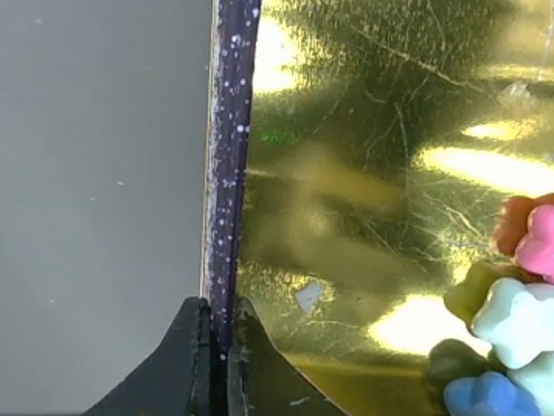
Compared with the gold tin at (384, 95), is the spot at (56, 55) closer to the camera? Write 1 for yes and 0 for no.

0

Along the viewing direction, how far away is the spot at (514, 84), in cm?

18.8 cm.

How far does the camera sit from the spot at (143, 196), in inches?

9.5 in.

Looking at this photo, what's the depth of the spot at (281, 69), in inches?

7.3 in.

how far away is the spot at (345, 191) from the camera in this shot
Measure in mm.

196 mm.

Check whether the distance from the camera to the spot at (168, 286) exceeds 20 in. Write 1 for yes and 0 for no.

0

